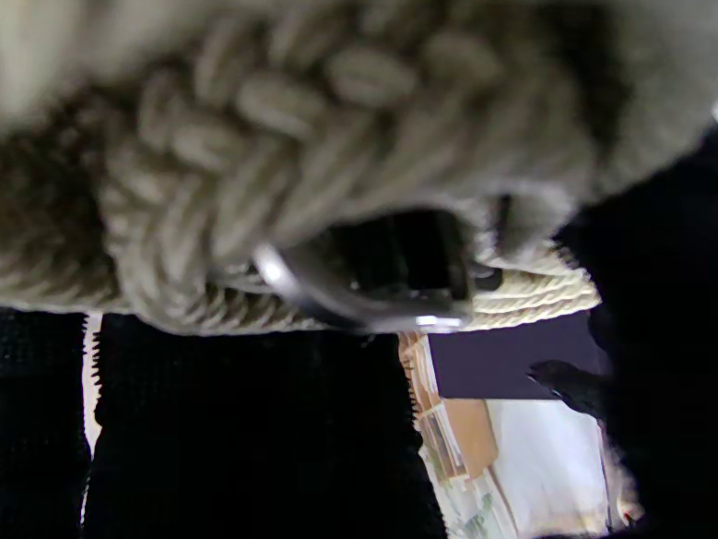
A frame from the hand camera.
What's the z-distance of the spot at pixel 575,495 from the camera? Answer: 1204 mm
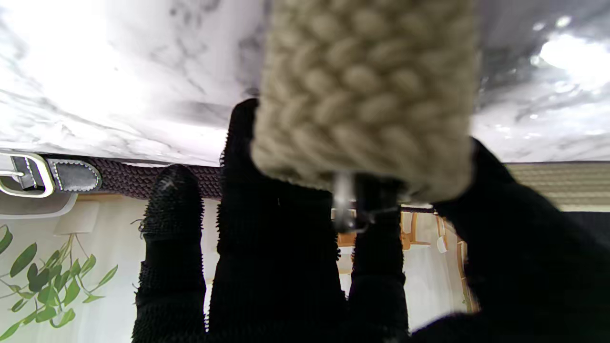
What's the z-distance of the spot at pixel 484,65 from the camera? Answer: 65 mm
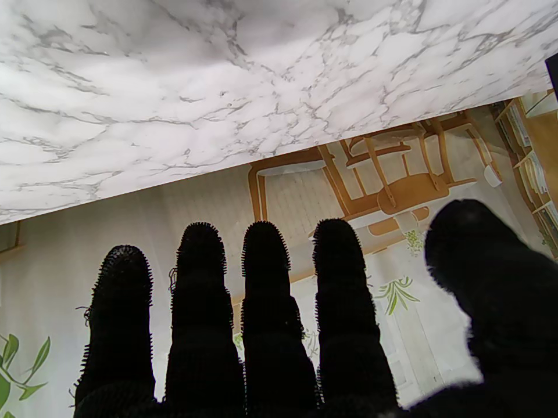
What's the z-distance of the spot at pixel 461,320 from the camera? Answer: 565 mm
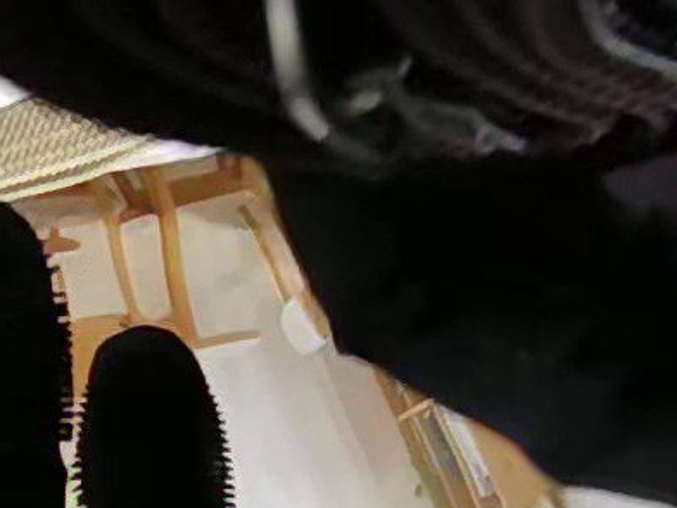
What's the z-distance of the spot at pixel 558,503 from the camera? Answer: 995 mm
